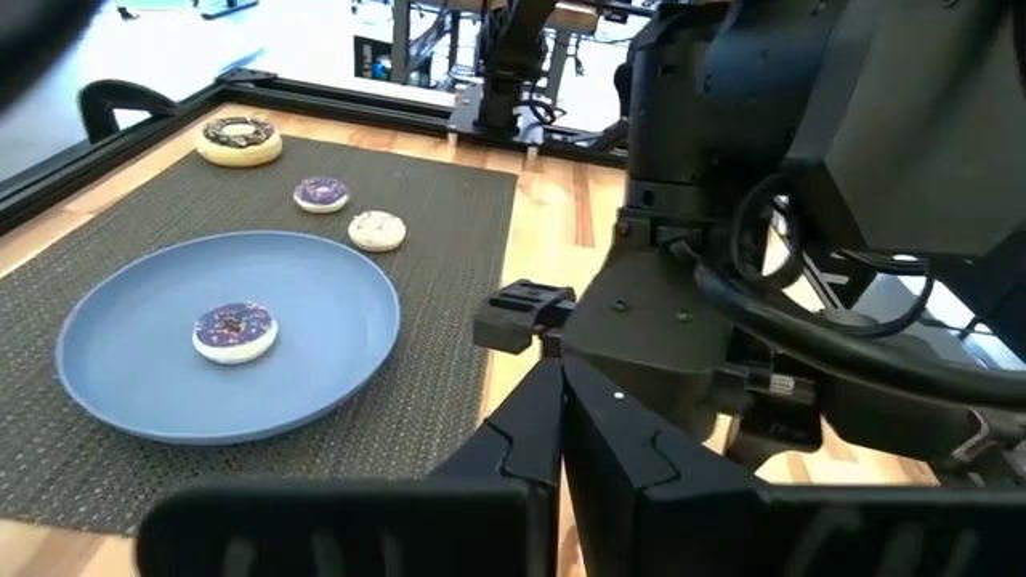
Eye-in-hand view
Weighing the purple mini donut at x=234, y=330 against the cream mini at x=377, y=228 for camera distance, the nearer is the purple mini donut.
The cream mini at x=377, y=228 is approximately 5.4 centimeters in width.
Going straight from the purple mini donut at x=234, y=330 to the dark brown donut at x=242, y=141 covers 33.0 centimeters.
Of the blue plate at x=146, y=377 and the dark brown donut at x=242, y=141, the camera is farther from the dark brown donut.
